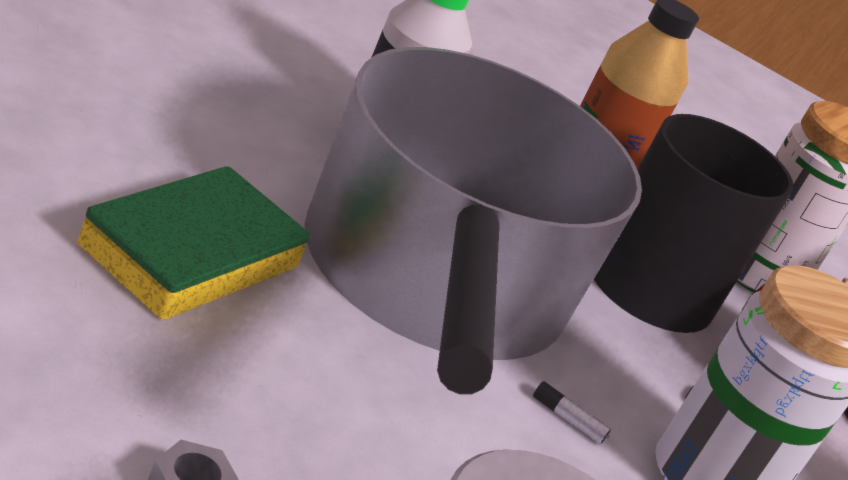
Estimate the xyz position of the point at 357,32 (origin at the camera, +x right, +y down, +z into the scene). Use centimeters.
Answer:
(-4.9, -15.2, 104.2)

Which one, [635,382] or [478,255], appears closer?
[478,255]

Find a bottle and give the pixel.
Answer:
(643, 77)

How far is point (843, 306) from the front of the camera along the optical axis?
2.282ft

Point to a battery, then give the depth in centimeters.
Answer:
[572,413], 75.0 centimeters

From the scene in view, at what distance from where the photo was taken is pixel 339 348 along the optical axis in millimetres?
734

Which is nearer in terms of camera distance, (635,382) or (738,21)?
(635,382)

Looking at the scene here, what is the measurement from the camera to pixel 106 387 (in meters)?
0.647

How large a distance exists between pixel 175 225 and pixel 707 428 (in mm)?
288

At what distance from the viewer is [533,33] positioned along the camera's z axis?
1.163 m

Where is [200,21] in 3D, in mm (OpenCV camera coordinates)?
(-152, -148, 965)

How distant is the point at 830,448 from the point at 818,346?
184 millimetres

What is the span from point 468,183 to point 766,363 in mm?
269

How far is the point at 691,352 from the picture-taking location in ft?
2.817

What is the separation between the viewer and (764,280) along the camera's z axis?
0.935 meters

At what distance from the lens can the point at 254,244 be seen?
0.737m

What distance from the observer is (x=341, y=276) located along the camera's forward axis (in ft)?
2.525

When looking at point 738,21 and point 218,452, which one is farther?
point 738,21

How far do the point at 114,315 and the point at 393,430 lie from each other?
0.147 meters
